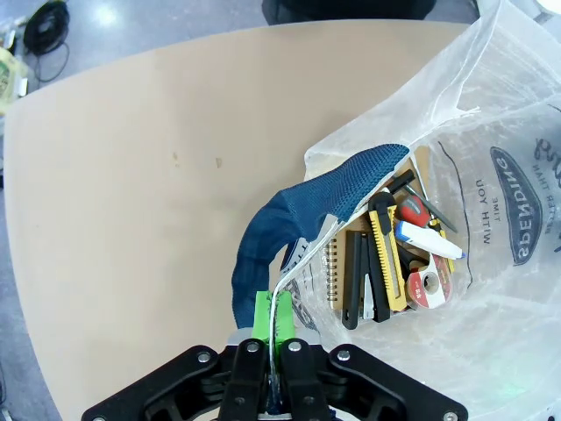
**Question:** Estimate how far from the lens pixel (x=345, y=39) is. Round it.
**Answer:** 16 inches.

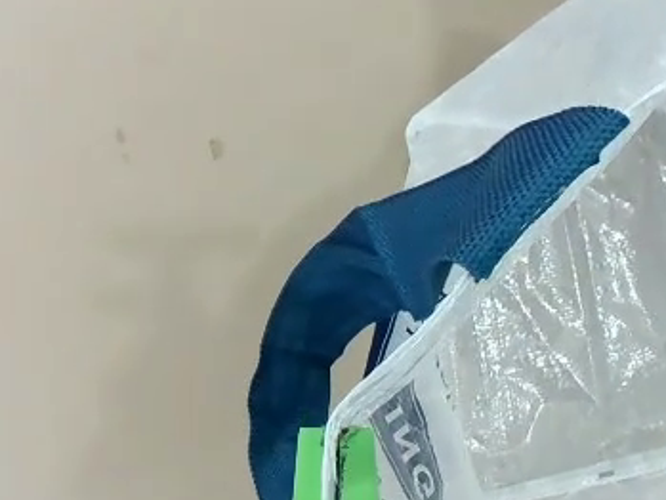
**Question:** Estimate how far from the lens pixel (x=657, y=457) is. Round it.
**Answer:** 14 inches.

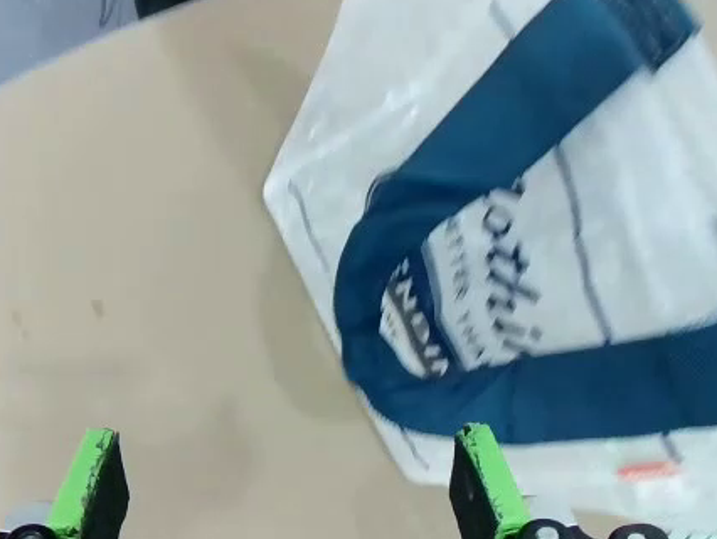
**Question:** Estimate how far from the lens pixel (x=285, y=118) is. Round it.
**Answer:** 18 inches.

